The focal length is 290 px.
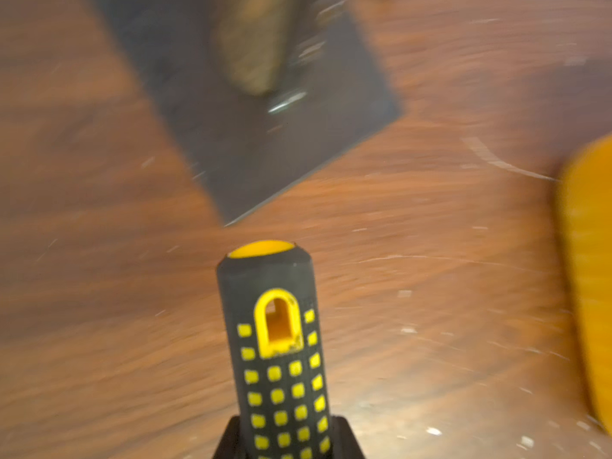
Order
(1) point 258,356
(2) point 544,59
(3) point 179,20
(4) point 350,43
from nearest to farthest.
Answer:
(1) point 258,356, (3) point 179,20, (4) point 350,43, (2) point 544,59

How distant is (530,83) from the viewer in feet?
0.828

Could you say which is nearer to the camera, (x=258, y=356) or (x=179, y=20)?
(x=258, y=356)

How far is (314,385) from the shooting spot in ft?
0.213

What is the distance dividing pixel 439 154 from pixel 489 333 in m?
0.126

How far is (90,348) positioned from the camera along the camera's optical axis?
0.469ft

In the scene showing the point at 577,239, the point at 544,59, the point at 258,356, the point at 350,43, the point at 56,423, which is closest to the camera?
the point at 258,356

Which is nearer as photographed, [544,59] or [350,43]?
[350,43]

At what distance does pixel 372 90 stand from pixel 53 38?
187 mm

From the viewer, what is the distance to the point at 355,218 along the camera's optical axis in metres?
0.196

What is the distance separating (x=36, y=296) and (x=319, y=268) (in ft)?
0.508

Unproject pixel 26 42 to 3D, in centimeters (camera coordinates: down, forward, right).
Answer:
(-9.2, 15.3, -14.7)

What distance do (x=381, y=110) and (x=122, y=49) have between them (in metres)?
0.160

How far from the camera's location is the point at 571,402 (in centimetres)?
22.9

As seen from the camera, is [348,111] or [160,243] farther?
[348,111]

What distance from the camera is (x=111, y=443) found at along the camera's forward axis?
140mm

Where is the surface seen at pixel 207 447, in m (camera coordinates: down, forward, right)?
(0.116, 0.153, -0.056)

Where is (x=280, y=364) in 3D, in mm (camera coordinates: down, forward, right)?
(28, 63, -6)

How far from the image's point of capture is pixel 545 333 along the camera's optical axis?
228mm

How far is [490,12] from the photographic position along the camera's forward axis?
24.8 cm

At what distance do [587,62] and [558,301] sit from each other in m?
0.190

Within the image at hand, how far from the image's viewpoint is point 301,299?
0.064 meters

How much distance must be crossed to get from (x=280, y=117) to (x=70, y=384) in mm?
182
